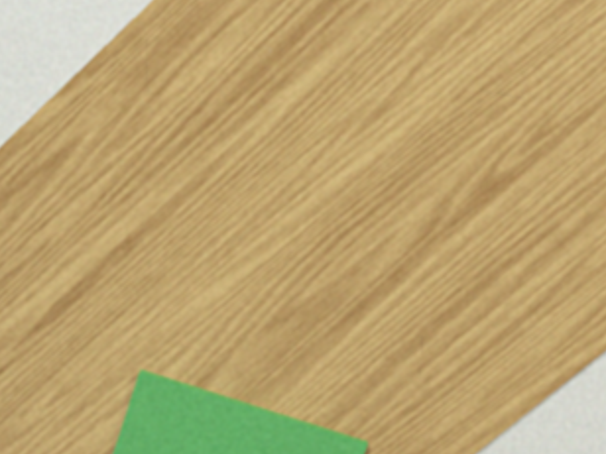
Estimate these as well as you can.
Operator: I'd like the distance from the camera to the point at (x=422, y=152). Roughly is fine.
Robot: about 33 centimeters
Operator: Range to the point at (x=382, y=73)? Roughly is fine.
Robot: about 32 centimeters
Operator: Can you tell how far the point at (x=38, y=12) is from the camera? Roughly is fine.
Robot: about 33 centimeters
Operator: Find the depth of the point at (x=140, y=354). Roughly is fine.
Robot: about 36 centimeters
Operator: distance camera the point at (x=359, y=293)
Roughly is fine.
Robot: about 34 centimeters
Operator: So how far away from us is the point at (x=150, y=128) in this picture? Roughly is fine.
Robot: about 33 centimeters
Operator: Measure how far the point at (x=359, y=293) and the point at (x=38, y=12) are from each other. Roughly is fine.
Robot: about 16 centimeters
